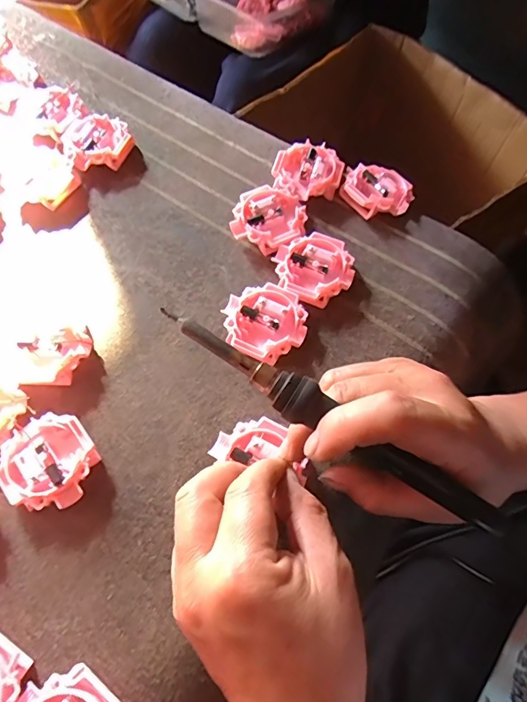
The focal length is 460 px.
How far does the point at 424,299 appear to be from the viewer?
31.6cm

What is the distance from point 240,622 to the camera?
17.5 cm

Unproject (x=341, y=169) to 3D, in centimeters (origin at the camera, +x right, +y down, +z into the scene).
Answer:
(6.1, -14.1, 35.6)

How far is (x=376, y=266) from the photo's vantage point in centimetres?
33.0

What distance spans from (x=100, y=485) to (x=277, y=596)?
13.3cm

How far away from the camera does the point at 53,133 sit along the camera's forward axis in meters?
0.377

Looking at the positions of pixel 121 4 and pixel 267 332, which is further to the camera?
pixel 121 4

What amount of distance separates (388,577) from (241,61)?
2.318ft

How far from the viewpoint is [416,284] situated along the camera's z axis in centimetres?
32.1

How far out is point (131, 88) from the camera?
413 mm

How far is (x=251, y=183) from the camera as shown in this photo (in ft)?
1.200

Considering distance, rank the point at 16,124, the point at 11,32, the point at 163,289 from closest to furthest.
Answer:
the point at 163,289, the point at 16,124, the point at 11,32

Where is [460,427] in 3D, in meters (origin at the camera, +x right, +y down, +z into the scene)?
(0.087, 0.034, 0.200)

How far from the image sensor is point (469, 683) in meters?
0.264

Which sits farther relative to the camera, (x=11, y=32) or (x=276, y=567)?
(x=11, y=32)

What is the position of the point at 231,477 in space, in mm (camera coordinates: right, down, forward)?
(-16, 64, 228)

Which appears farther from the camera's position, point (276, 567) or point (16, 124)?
point (16, 124)

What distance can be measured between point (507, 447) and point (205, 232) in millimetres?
247

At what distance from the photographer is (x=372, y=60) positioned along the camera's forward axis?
752 millimetres

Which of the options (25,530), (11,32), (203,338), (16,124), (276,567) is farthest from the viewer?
(11,32)

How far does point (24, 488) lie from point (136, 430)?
68 millimetres

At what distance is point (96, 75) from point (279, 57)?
0.426 m

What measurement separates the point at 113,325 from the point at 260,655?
21.8cm
